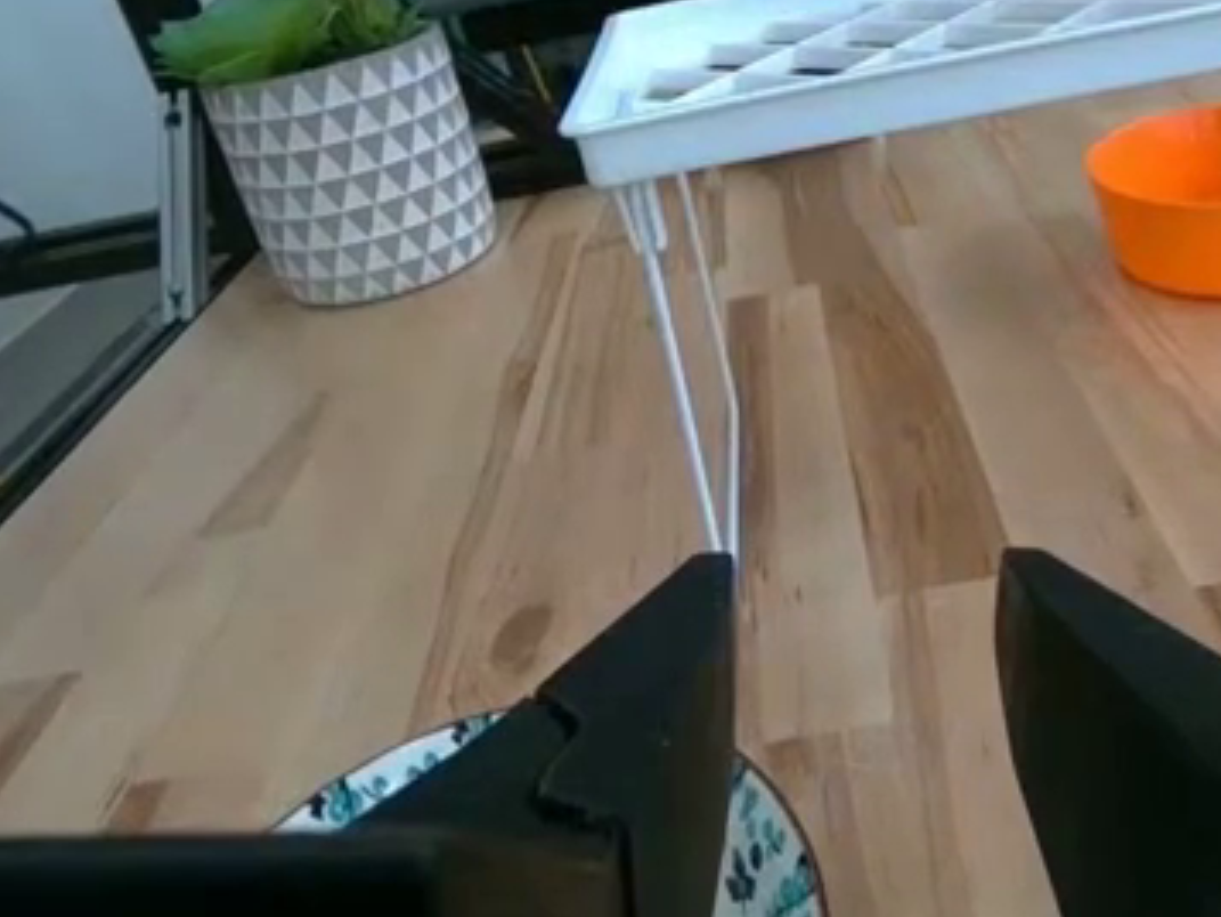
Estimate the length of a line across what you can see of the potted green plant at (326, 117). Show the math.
Physical size ~ 13.1 cm
Endpoints: (229, 167), (448, 55)
Size in pixels = sqrt((448 - 229)**2 + (167 - 55)**2) = 246 px
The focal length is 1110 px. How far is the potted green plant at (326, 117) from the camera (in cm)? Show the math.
Depth = focal length * physical size / size in pixels = 1110 * 13.1 / 246 = 59.1 cm
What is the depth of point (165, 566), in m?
0.418
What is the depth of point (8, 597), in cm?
41.8
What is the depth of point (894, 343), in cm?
46.6
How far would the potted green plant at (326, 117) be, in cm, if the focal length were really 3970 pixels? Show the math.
Depth = focal length * physical size / size in pixels = 3970 * 13.1 / 246 = 211.4 cm
